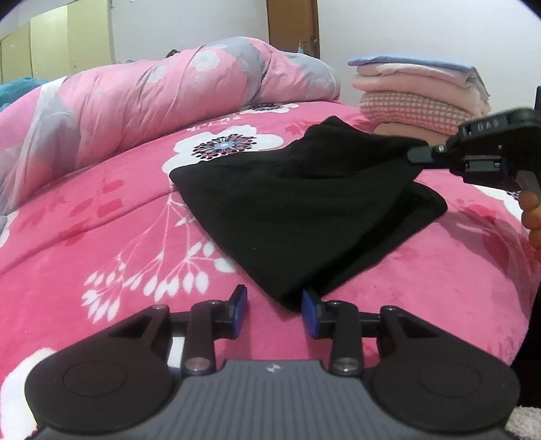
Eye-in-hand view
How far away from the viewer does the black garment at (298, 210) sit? 21.6 cm
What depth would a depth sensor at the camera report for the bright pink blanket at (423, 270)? 17.7 cm
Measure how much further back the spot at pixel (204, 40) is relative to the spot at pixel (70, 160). 139.1 cm
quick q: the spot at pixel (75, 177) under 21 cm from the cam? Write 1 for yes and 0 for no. 0
